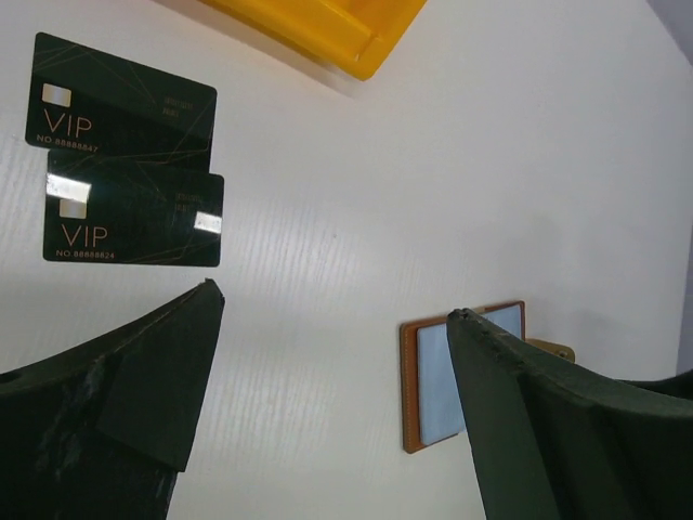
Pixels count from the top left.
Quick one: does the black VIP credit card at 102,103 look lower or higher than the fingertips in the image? higher
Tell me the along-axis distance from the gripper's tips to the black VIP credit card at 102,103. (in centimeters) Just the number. 11.6
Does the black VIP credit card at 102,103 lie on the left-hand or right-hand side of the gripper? left
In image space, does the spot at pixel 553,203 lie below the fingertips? no
